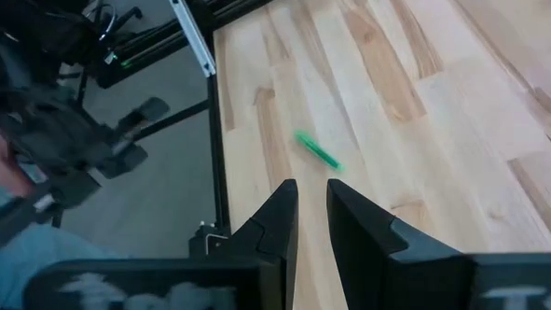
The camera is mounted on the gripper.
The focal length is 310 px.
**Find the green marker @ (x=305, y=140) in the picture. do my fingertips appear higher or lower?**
The fingertips are lower in the picture.

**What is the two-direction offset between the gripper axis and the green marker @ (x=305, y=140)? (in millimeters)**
The gripper should go 10 millimetres right and 80 millimetres down.

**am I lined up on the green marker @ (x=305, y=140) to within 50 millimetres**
no

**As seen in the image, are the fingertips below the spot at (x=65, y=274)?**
No.

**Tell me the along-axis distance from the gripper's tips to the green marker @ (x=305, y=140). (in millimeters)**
276 millimetres along the approach axis.

